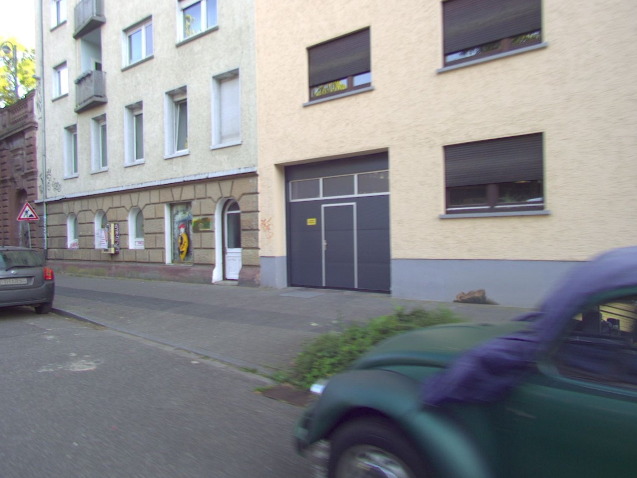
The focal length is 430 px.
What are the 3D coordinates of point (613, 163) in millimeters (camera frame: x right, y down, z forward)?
(4574, -1137, 6845)

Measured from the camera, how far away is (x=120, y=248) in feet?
47.8

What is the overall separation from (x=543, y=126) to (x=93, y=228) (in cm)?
1483

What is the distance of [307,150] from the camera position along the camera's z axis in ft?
33.0

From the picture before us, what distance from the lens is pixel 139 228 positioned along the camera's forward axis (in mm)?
14515

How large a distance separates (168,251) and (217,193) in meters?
2.93

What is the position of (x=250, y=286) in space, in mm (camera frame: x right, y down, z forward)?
(-1757, 1184, 10978)

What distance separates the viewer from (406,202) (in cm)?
873

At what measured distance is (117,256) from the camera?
14.6 metres

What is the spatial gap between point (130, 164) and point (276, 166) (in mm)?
6291

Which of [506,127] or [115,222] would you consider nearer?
[506,127]

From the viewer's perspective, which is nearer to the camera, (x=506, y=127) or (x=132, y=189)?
(x=506, y=127)

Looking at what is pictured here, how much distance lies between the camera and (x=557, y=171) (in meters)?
7.27

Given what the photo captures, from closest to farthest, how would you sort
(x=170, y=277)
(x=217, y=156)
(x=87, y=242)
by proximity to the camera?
(x=217, y=156), (x=170, y=277), (x=87, y=242)

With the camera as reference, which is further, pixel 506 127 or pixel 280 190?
pixel 280 190

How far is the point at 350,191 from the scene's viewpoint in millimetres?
9985

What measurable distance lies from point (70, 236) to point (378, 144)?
14.0 metres

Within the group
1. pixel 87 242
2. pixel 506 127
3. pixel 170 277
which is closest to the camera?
pixel 506 127

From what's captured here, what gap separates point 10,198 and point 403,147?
20.4 metres

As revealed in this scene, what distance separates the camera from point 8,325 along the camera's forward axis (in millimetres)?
7639

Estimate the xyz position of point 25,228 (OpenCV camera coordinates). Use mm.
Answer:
(-14260, -487, 20144)

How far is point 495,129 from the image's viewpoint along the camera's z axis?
777cm

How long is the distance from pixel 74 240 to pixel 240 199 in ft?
31.7
